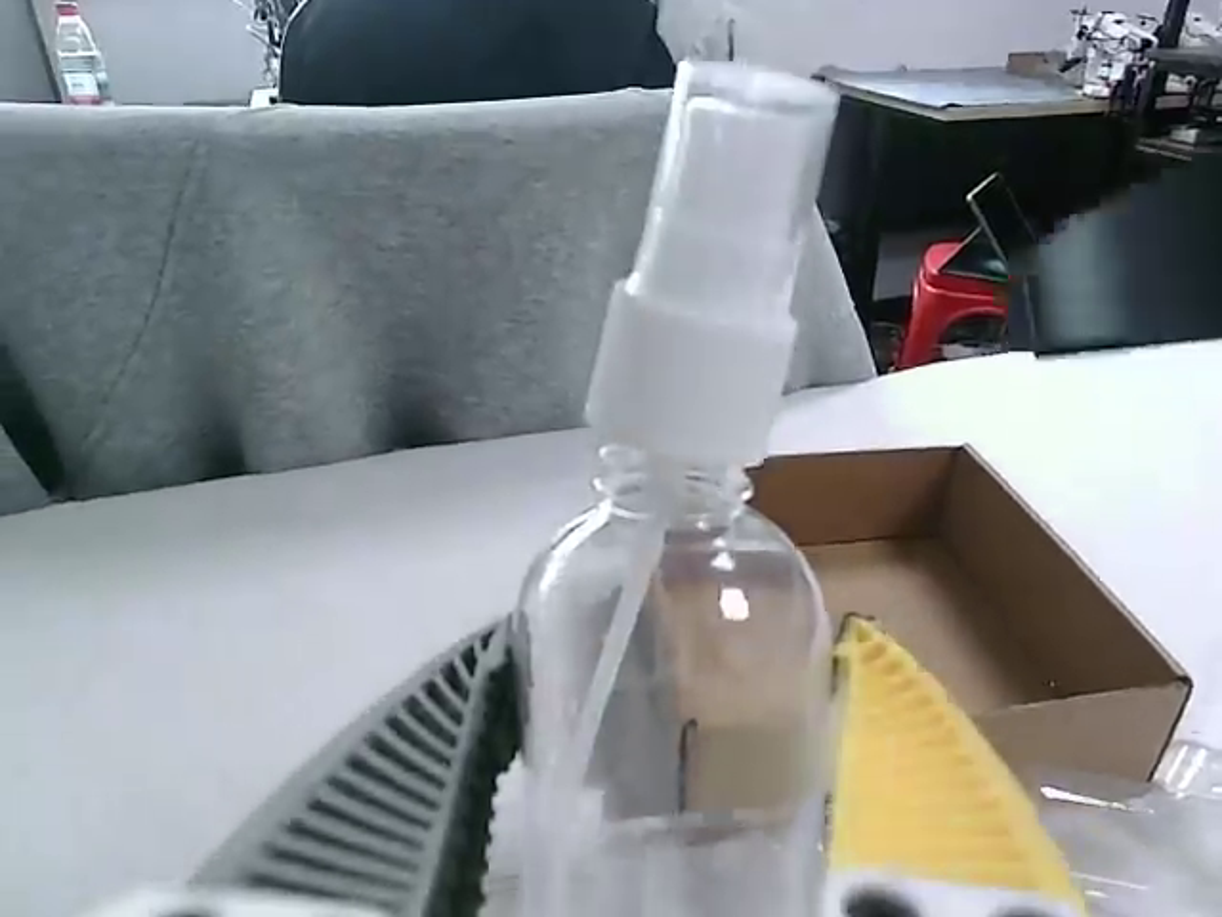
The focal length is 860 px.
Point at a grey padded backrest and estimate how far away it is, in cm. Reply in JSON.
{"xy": [270, 287], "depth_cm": 42.4}
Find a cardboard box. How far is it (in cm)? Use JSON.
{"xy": [919, 539], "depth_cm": 41.6}
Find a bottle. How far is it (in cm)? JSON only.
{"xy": [673, 635], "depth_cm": 10.1}
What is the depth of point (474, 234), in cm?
43.3
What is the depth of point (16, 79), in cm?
172.5
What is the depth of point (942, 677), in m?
0.337
